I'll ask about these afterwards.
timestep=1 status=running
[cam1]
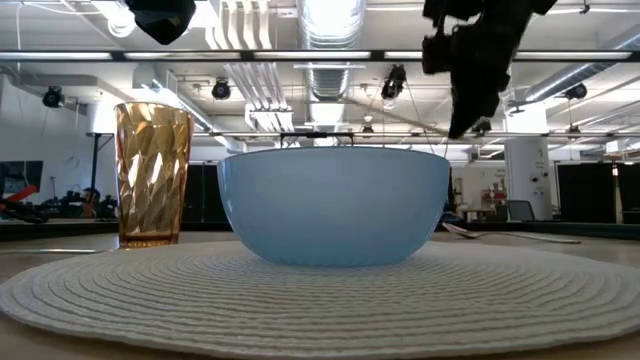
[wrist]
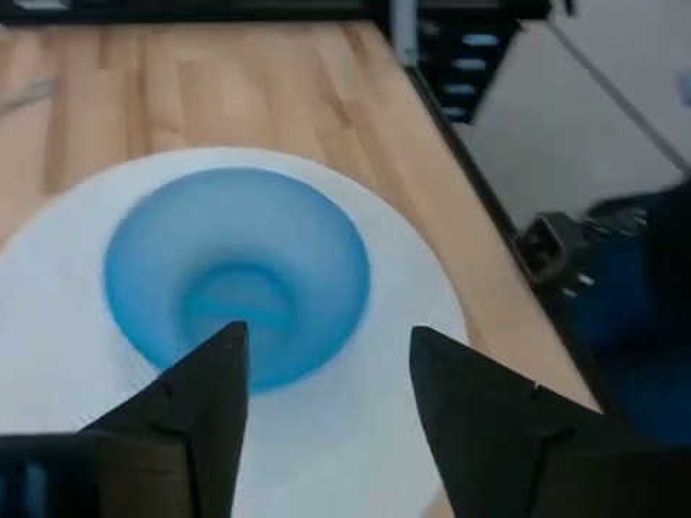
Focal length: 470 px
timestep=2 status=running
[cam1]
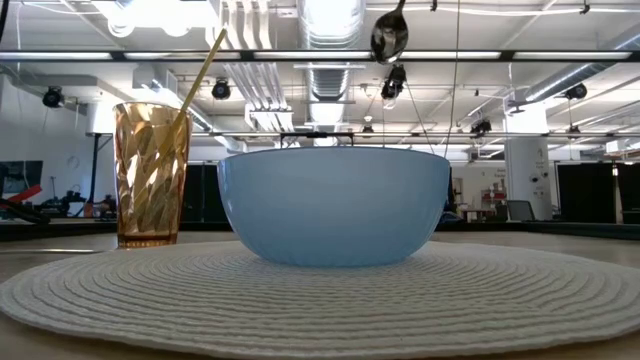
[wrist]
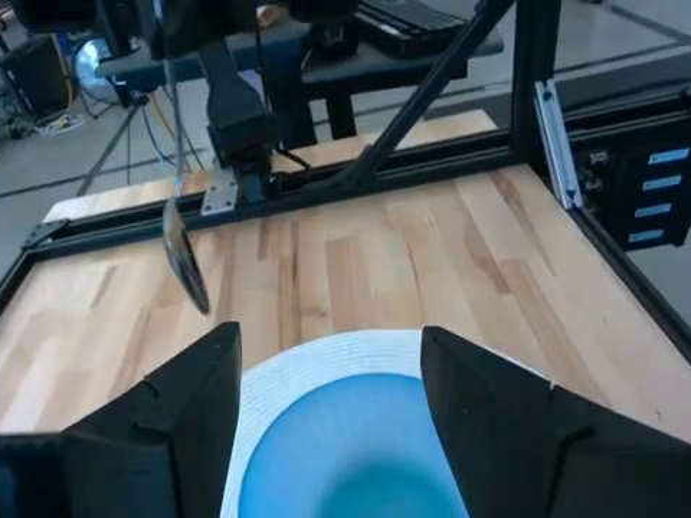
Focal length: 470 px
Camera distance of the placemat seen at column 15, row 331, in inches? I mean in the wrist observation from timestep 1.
Roughly 13.0 in.
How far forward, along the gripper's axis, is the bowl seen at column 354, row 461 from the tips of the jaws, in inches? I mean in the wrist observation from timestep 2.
Roughly 7.3 in.
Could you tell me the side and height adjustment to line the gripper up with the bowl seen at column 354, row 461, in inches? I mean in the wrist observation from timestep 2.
1.4 in to the right and 8.2 in down.
